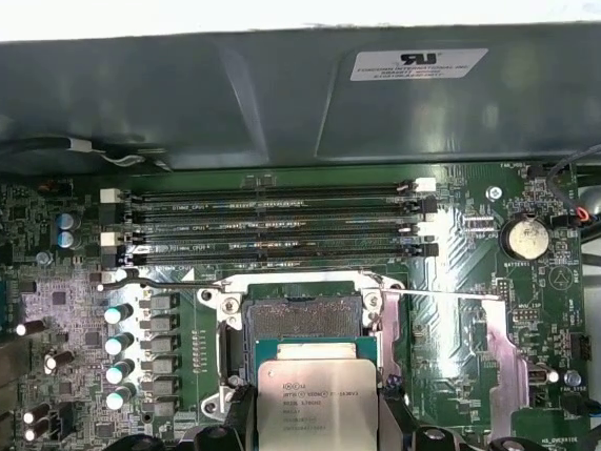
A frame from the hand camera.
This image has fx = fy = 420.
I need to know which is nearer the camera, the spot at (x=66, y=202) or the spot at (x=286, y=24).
spot at (x=286, y=24)
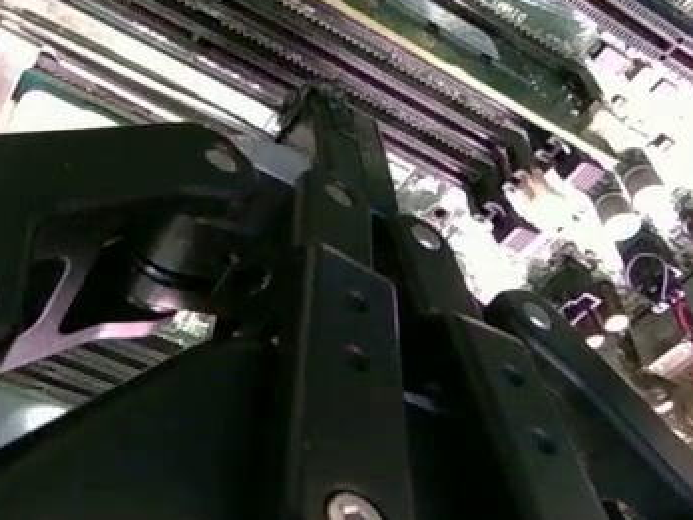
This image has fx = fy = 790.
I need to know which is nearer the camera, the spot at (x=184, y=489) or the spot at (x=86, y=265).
spot at (x=184, y=489)
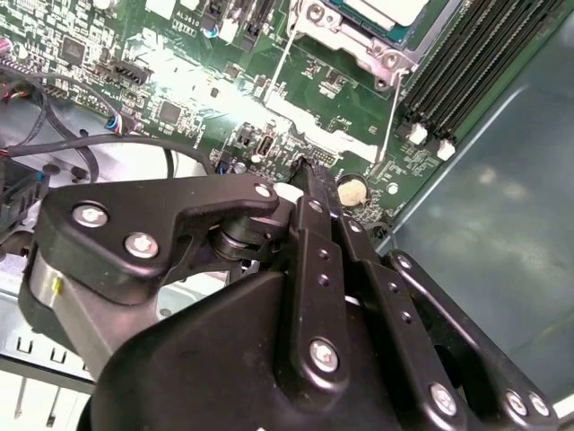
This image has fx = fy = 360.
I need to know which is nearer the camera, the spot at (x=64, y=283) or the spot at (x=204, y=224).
spot at (x=64, y=283)
